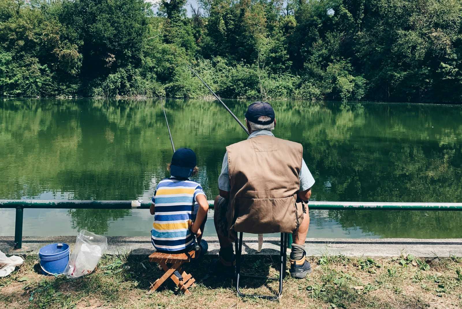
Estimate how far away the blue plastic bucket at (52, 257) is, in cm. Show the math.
Endpoints: (54, 243), (54, 275)
True span: about 22.6 cm
Apparent span = 275 - 243 = 32 px
Focal length: about 410 px
Distance = focal length * true span / apparent span = 410 * 22.6 / 32 = 289.6 cm
